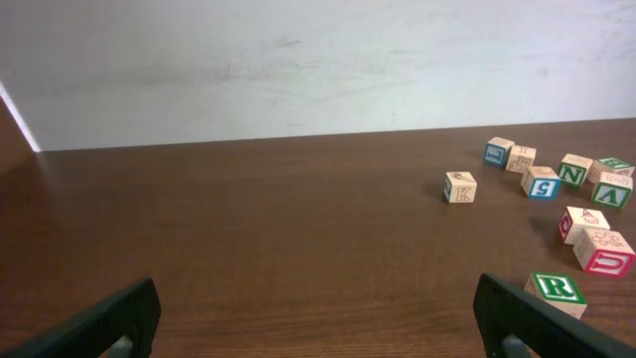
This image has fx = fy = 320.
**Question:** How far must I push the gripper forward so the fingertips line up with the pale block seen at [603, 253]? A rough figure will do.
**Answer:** 0.16 m

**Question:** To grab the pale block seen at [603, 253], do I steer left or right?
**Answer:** right

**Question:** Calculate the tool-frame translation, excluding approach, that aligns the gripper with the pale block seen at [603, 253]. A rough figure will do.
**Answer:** 0.26 m to the right; 0.12 m down

